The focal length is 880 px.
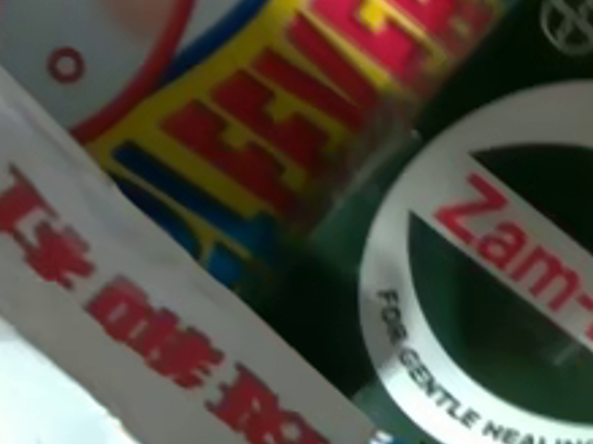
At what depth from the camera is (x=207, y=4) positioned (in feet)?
0.400

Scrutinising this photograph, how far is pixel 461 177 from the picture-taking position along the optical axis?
0.112 metres

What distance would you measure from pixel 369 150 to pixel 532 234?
0.024 metres

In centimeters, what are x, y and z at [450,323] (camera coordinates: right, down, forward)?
(2.1, 1.4, 11.9)

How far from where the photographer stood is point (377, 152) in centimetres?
11.6

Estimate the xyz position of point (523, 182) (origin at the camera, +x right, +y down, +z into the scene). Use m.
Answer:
(0.030, -0.005, 0.111)

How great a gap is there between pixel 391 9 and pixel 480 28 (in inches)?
0.62

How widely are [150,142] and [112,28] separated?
16 millimetres

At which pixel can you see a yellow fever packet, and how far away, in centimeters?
(342,20), 12.1 centimeters

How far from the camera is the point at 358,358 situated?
12.4 cm

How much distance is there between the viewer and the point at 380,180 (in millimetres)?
115

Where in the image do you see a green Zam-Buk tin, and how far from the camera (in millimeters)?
(583,299), 113 millimeters

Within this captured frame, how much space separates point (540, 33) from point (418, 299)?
39 mm

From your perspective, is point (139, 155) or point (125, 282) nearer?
point (125, 282)

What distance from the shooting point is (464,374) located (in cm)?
12.0

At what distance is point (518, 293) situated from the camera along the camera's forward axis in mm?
115

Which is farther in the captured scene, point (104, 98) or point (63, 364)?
point (104, 98)

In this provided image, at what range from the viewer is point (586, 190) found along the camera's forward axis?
0.361ft
